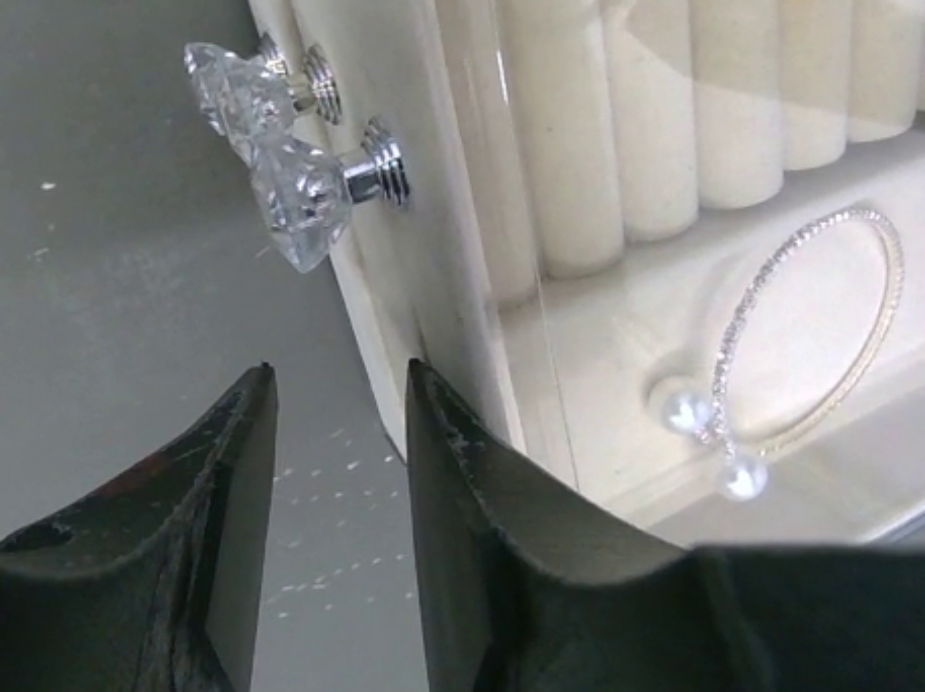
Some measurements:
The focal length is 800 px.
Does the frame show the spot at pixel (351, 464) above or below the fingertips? Below
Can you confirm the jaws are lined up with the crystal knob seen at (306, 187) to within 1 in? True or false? False
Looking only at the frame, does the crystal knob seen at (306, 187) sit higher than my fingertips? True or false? True
